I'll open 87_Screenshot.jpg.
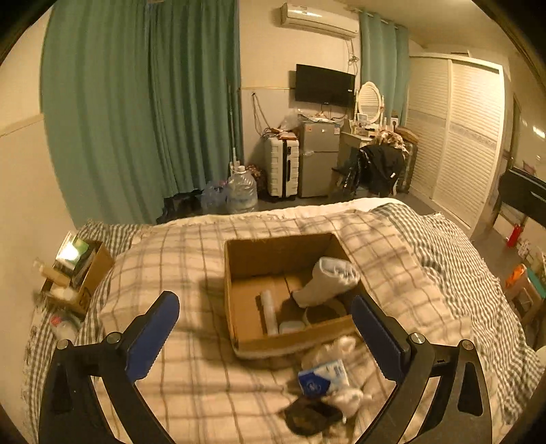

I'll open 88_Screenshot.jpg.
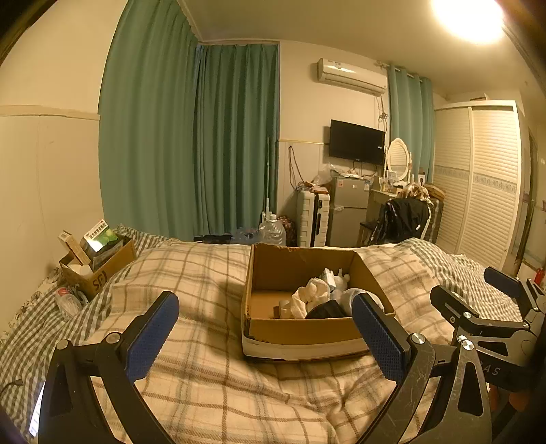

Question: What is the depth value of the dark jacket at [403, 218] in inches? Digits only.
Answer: 50.0

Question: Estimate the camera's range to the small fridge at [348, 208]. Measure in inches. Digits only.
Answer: 78.6

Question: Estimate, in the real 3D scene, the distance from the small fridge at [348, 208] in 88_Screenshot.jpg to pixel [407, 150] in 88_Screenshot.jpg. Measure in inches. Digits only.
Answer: 48.7

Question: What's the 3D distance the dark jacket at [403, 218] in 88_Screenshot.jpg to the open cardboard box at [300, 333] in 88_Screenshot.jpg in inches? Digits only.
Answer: 55.9

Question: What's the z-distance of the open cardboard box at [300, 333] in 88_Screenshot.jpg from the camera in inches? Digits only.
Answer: 9.4

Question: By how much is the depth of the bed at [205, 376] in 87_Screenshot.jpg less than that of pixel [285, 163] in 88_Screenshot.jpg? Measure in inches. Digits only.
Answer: 78.9

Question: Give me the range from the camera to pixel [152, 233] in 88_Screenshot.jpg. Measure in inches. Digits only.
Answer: 49.9

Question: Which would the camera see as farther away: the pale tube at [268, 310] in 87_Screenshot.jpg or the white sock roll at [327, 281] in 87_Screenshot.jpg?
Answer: pale tube

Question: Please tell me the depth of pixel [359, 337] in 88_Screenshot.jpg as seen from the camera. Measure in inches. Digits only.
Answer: 10.0

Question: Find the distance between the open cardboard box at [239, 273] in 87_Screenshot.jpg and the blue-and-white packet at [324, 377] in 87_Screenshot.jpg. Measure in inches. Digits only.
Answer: 10.3

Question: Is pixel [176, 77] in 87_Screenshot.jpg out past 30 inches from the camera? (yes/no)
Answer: yes

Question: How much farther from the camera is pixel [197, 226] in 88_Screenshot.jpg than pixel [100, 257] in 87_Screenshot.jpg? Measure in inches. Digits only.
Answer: 76.6

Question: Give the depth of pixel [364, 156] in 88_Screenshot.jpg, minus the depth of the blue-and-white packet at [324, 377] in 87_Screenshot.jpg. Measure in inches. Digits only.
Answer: 74.3

